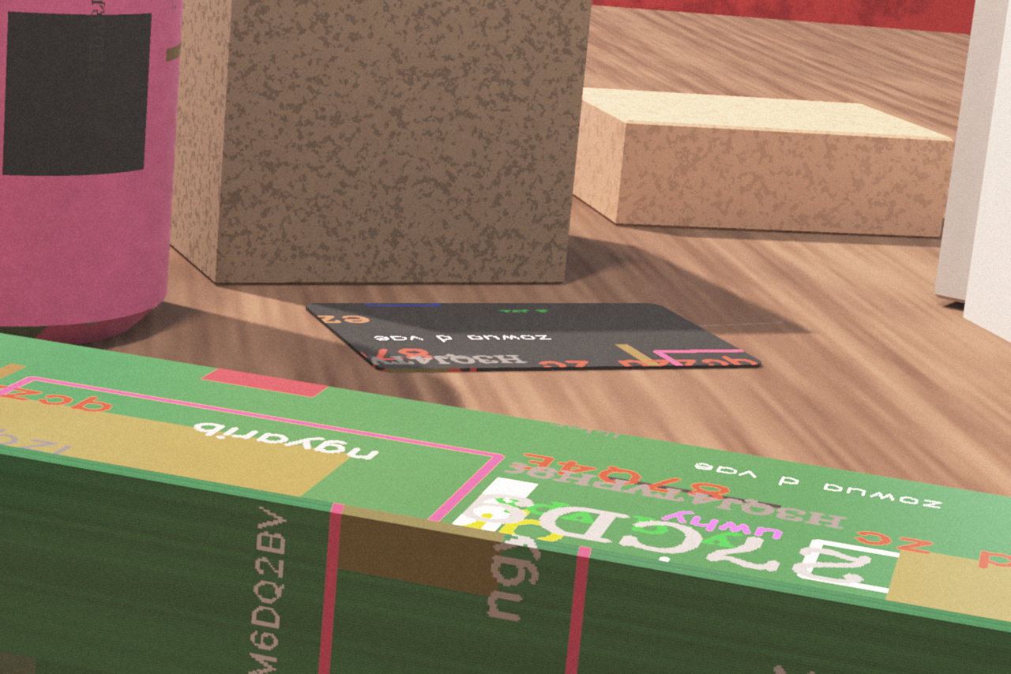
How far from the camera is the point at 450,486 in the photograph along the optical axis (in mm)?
243

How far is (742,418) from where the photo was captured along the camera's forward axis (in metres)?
0.41

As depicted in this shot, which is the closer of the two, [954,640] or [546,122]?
[954,640]

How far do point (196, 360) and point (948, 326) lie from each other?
0.19 m

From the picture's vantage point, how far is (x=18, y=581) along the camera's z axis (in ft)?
0.81

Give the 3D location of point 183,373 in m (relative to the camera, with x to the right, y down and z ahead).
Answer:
(-0.042, 0.005, 0.279)

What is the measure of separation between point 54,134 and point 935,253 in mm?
285

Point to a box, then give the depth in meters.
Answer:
(758,165), 0.604 meters

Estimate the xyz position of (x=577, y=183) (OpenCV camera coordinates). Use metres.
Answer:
(0.021, -0.045, 0.634)

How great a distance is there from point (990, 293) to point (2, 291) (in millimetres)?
233

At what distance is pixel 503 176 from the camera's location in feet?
1.65

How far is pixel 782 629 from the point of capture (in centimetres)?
22.3

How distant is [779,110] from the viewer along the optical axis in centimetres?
64.2

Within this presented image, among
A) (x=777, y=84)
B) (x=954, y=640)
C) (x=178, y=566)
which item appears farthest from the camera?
(x=777, y=84)

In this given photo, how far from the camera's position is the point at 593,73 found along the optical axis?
0.95 metres

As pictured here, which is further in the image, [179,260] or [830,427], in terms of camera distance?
[179,260]

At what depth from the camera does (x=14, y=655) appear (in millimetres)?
248
